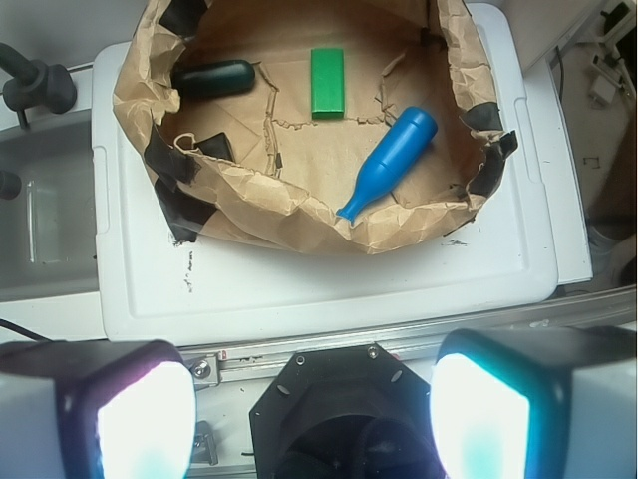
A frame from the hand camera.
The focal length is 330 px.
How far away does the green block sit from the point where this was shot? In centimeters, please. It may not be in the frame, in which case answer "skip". 29.7
